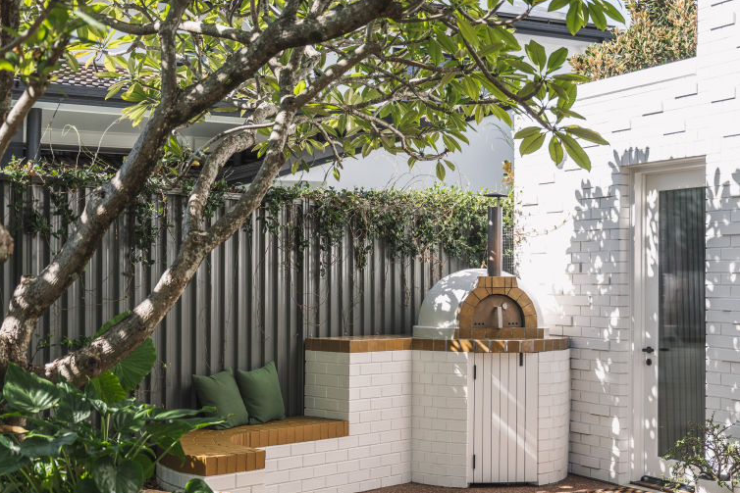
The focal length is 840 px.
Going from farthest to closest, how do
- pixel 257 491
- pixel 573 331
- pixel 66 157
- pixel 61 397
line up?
pixel 66 157
pixel 573 331
pixel 257 491
pixel 61 397

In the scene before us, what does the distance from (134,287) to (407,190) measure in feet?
8.90

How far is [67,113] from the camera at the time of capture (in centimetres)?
876

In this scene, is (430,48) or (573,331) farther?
(573,331)

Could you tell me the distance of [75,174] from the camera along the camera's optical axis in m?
5.37

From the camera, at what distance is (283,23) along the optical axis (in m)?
3.11

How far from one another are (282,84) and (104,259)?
2191mm

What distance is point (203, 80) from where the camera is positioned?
3.18 metres

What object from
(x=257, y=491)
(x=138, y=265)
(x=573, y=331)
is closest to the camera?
(x=257, y=491)

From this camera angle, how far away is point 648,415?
656 centimetres

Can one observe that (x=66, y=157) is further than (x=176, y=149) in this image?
Yes

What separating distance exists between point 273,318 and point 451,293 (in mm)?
1462

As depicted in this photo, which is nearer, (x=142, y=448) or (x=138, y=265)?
(x=142, y=448)

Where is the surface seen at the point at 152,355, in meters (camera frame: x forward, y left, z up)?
(4.41, 1.16, -0.58)

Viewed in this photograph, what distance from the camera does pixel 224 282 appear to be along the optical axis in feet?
20.6

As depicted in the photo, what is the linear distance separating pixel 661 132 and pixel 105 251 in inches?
162

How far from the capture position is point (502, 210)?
710 centimetres

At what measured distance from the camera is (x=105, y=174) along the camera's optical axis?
551 cm

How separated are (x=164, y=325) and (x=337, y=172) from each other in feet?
5.35

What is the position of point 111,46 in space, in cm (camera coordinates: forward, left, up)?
(465, 143, 111)

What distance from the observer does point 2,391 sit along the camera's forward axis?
3.50 meters

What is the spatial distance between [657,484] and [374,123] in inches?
144

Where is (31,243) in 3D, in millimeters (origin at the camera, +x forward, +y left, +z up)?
(5266, 2145, 19)
